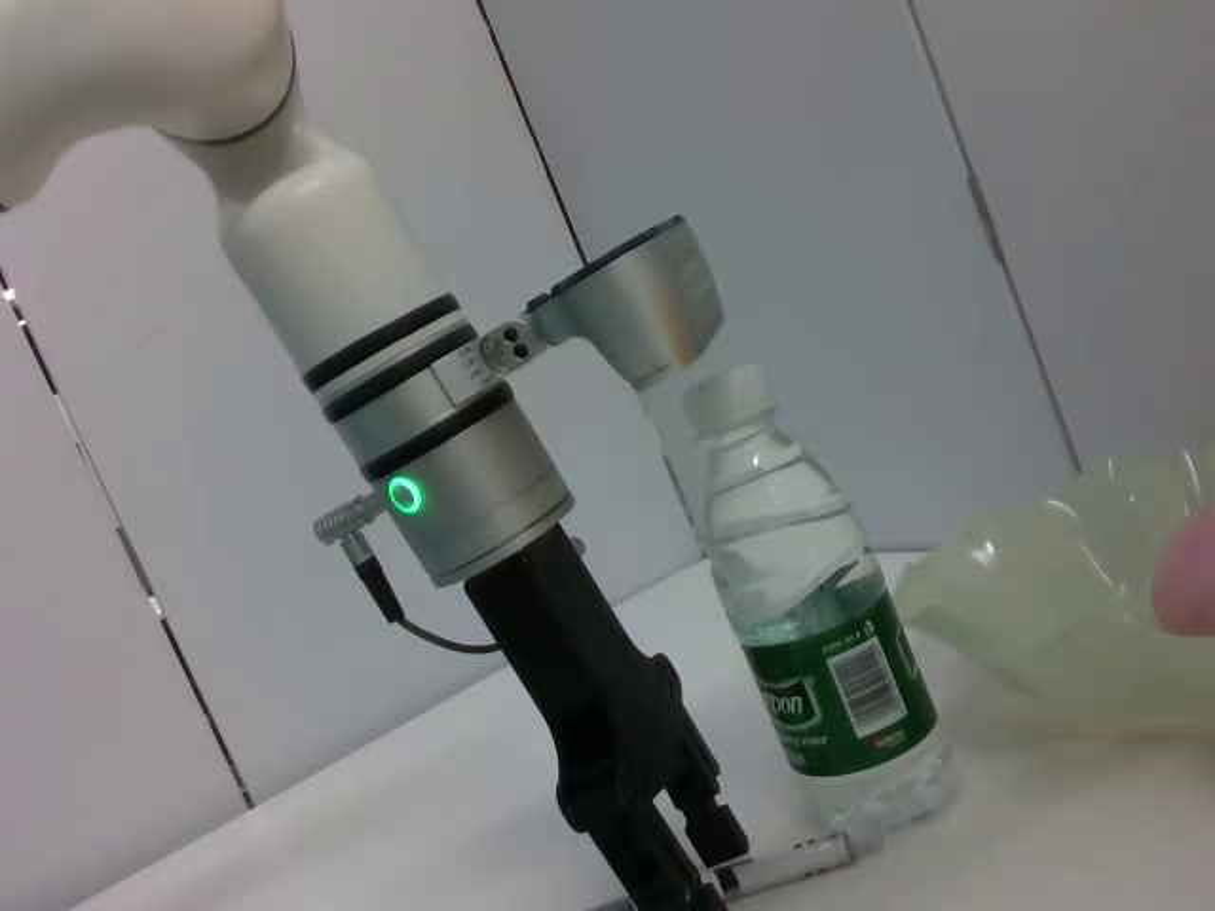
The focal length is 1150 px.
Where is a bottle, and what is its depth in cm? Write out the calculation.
Position in the image: (800, 583)
Opposite edges: (717, 376), (898, 828)
Apparent span = √((898 − 717)² + (828 − 376)²) = 487 px
True span ≈ 17.5 cm
Depth = focal length × true span ÷ apparent span = 1150 × 17.5 ÷ 487 = 41.3 cm
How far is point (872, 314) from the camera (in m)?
0.691
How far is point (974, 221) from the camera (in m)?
0.602
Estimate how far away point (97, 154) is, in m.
0.787
